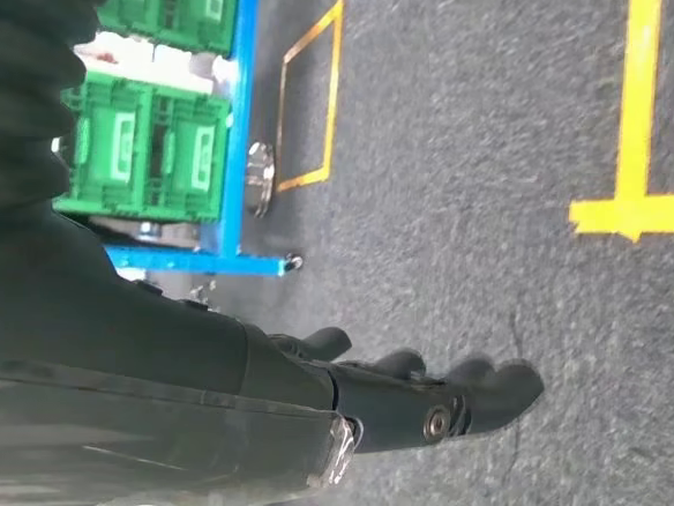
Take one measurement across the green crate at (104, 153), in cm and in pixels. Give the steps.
Actual span ≈ 27.2 cm
Edges: (100, 214), (109, 77)
Span in pixels = √((109 − 100)² + (214 − 77)²) = 137 px
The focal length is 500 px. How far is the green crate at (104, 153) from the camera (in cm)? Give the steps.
Distance = focal length × actual span ÷ span in pixels = 500 × 27.2 ÷ 137 = 99.3 cm
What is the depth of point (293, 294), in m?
1.120
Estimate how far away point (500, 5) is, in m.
0.606
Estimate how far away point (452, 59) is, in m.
0.682
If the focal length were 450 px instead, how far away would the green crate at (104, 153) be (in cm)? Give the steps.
Distance = focal length × actual span ÷ span in pixels = 450 × 27.2 ÷ 137 = 89.3 cm
